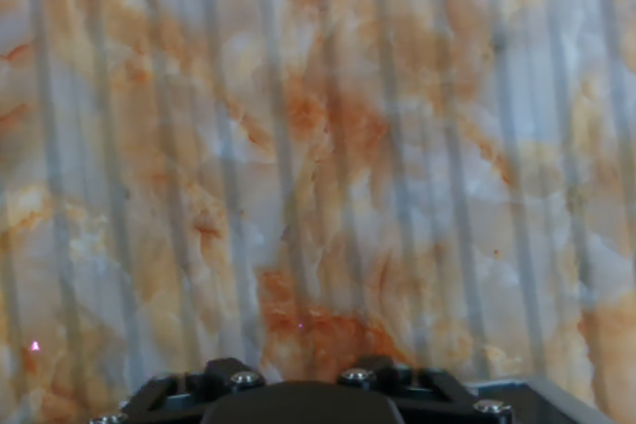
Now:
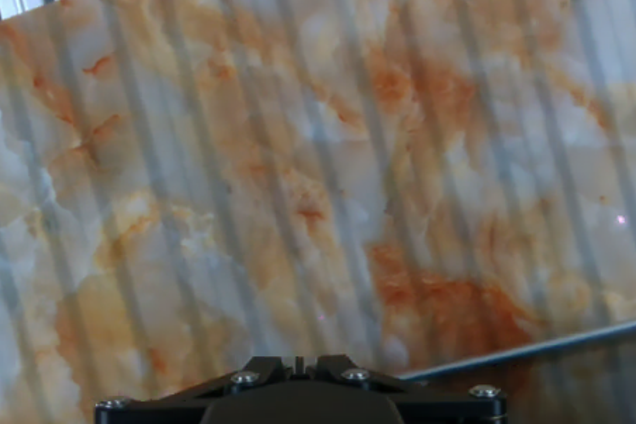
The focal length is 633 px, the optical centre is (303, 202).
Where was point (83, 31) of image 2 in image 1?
[3, 17]
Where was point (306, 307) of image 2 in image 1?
[189, 324]
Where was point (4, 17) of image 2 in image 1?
out of view
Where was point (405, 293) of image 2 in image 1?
[291, 322]
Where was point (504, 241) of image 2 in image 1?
[394, 283]
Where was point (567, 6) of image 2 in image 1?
[489, 59]
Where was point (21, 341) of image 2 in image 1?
out of view
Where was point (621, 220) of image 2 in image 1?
[512, 277]
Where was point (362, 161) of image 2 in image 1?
[266, 184]
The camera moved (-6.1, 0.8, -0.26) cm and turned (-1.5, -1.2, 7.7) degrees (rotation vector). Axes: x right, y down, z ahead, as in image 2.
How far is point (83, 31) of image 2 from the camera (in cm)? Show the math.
Same point in image 1: (3, 17)
Lens distortion: small
Corrected for the turn = (3, 17) rotated by (1.5, 1.2, -7.7) degrees = (-6, 42)
Parallax in x = -6 - 83 = -89 px
Pixels from centre = -6 - 303 = -309 px
Depth = (focal length × move right - pixels from centre × move ahead) / parallax = (633 × (-6.1) - (-309) × (-0.26)) / (-89) = (-3861.3 - 80.34) / (-89) = -3941.64 / (-89) = 44.3 cm
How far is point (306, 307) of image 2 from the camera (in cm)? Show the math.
Same point in image 1: (189, 324)
Lens distortion: small
Corrected for the turn = (189, 324) rotated by (1.5, 1.2, -7.7) degrees = (219, 320)
Parallax in x = 219 - 306 = -87 px
Pixels from centre = 219 - 303 = -84 px
Depth = (focal length × move right - pixels from centre × move ahead) / parallax = (633 × (-6.1) - (-84) × (-0.26)) / (-87) = (-3861.3 - 21.84) / (-87) = -3883.14 / (-87) = 44.6 cm
